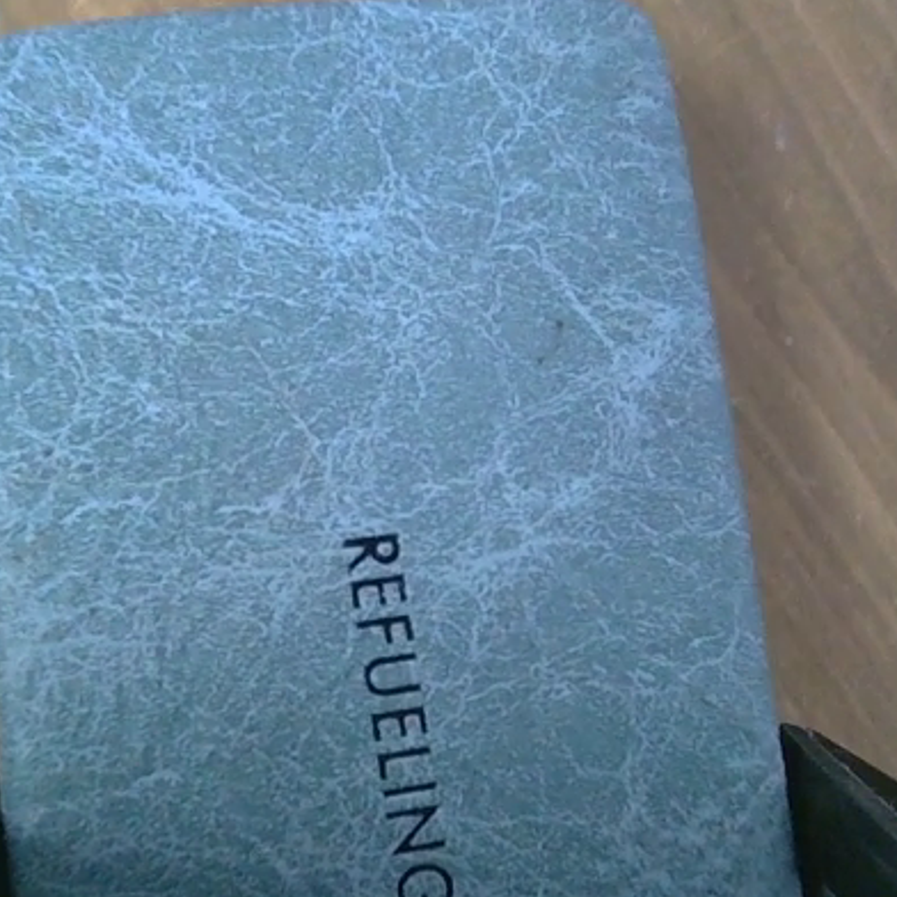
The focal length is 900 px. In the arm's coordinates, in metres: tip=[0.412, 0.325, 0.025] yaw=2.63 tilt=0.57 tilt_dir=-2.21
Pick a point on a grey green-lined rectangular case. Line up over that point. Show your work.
Grey green-lined rectangular case: at (380, 680)
Where the gripper would land: (426, 784)
Error right in the image ≈ -0.005 m
Error up in the image ≈ 0.015 m
Image right, in the arm's axes = (cos(yaw), sin(yaw)) = (cos(2.63), sin(2.63)) = (-0.872, 0.490)
Image up, in the arm's axes = (-sin(yaw), cos(yaw)) = (-0.490, -0.872)
Move = error right · image right + error up · image up = -0.005 · (-0.872, 0.490) + 0.015 · (-0.490, -0.872) = (-0.003, -0.016) m
Goal = tip + move = (0.412, 0.325) + (-0.003, -0.016) = (0.409, 0.309) m
Distance to move = √((-0.003)² + (-0.016)²) = 0.016 m
Already lined up (within 0.02 m)? 0.016 < 0.02, so yes
